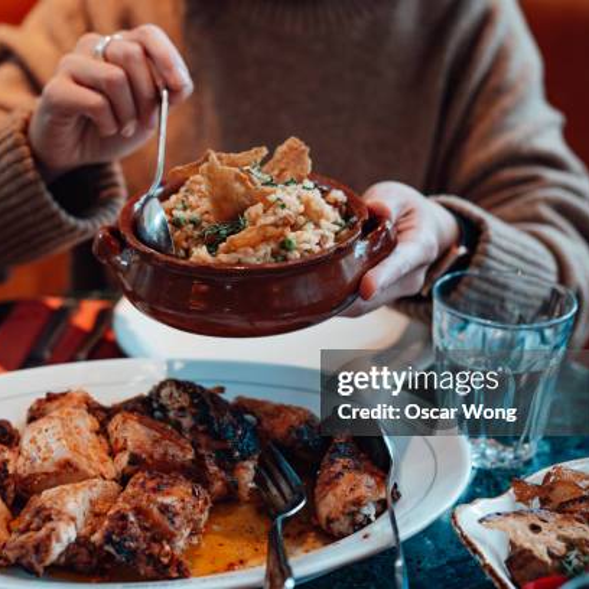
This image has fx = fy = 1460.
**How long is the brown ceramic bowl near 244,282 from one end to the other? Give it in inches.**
Roughly 6.2 inches.

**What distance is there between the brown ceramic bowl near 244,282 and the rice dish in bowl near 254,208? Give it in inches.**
Roughly 1.9 inches.

